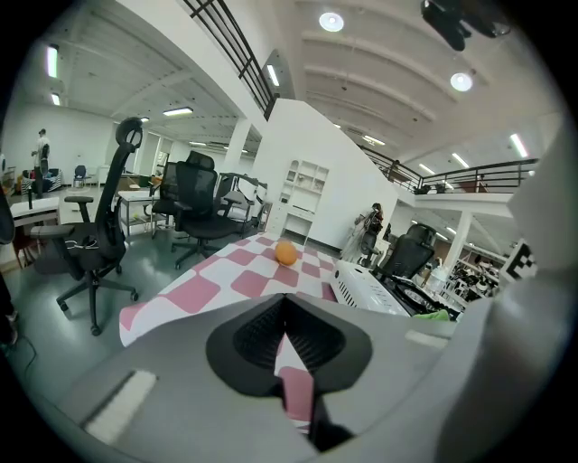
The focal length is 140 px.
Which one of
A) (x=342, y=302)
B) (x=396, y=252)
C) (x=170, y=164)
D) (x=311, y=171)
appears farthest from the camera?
(x=311, y=171)

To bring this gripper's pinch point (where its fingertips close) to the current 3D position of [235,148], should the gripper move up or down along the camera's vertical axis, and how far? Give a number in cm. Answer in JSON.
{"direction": "up", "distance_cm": 176.6}

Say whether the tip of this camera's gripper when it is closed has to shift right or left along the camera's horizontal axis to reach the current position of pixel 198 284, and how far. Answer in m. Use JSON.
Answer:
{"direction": "left", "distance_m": 0.169}

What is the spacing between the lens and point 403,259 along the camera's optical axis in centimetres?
102.5

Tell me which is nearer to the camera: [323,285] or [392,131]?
[323,285]

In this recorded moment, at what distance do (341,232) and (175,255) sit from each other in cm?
339.9

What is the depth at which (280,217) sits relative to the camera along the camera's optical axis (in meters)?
3.004

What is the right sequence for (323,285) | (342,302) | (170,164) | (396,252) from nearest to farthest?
1. (342,302)
2. (323,285)
3. (396,252)
4. (170,164)

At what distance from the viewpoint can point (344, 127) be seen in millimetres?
5945

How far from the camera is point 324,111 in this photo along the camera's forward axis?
551.8 centimetres

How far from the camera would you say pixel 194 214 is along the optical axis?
133.0 cm

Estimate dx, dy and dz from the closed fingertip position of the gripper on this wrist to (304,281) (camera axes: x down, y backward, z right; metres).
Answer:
(0.090, -0.243, 0.047)

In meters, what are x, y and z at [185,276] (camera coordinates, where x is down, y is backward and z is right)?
(0.092, -0.222, -0.192)

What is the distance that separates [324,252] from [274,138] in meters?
3.174

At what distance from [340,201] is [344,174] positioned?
676 millimetres

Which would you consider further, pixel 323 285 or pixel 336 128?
pixel 336 128

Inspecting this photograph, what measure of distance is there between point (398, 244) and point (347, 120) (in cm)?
764.4

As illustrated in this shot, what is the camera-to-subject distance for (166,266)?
1.084 meters

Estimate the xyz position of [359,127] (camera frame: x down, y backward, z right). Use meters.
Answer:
(-5.306, -5.575, 3.925)

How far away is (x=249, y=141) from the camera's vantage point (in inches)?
177.54

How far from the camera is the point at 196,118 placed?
297.3cm

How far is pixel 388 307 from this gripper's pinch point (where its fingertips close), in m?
0.206

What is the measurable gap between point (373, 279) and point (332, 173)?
328.8 cm

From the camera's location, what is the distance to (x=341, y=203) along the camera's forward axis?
124.80 inches

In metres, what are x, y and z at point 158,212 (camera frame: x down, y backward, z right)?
(-0.184, -1.178, -1.392)

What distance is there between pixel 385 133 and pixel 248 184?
24.579 feet
